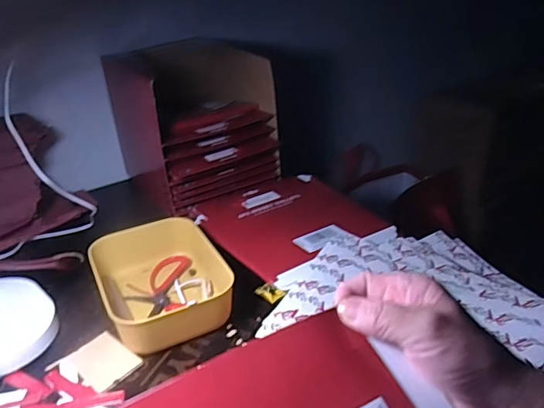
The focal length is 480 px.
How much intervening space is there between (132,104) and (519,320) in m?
0.701

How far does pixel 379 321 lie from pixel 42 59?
0.764 meters

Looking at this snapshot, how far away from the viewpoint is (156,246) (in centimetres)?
66.0

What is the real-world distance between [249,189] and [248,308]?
268mm

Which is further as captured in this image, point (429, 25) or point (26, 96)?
point (429, 25)

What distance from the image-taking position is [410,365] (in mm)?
292

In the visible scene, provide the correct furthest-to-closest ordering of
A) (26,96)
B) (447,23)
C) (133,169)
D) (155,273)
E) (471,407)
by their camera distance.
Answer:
(447,23)
(133,169)
(26,96)
(155,273)
(471,407)

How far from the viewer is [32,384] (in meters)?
0.491

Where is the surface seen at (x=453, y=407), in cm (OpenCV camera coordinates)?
(10.9, 12.2, 28.6)

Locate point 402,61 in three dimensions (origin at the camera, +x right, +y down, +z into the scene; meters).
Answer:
(0.336, -0.368, 1.235)

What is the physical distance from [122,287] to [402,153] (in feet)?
3.112

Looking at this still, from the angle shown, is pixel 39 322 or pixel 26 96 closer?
pixel 39 322

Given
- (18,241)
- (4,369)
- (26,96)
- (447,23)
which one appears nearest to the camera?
(4,369)

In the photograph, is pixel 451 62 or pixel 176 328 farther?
pixel 451 62

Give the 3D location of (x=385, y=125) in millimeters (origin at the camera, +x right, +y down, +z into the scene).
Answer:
(317, -218, 1329)

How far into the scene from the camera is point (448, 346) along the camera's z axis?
27.6 centimetres

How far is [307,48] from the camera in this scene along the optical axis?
117.2 centimetres

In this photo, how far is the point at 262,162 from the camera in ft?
2.749

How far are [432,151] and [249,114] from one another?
67.5 centimetres

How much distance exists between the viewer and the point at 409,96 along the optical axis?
1.263 meters

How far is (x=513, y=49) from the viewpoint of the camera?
108.1 cm

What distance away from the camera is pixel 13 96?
2.605ft

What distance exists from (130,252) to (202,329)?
0.598 ft
